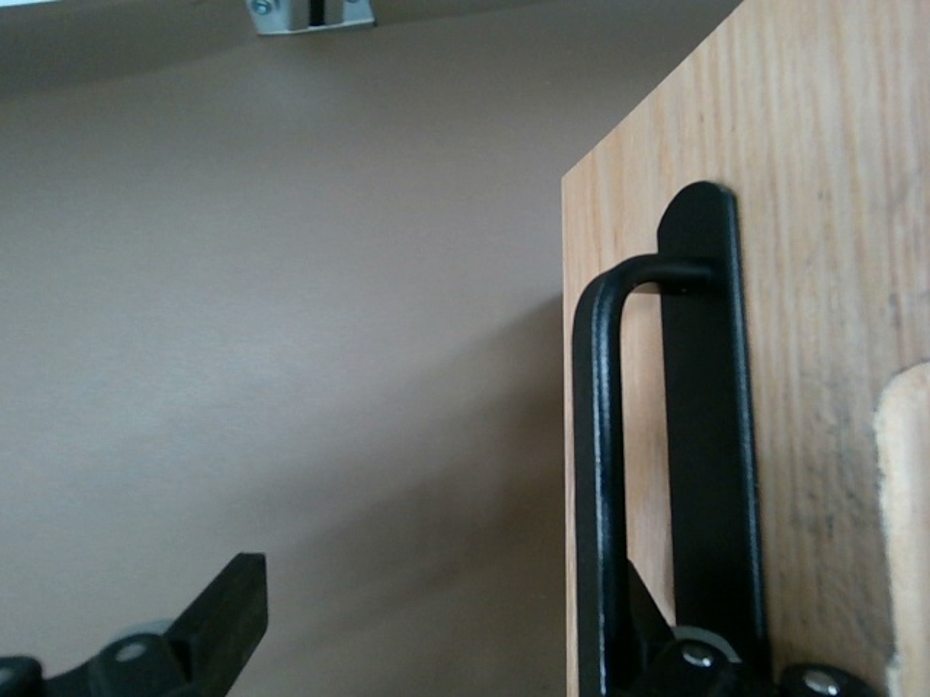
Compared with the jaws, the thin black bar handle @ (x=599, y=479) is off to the right.
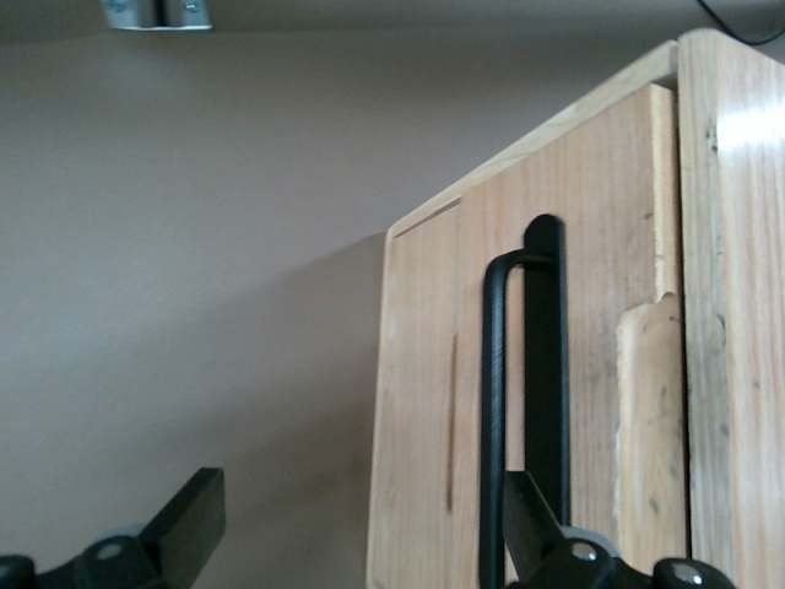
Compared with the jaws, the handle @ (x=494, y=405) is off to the right.
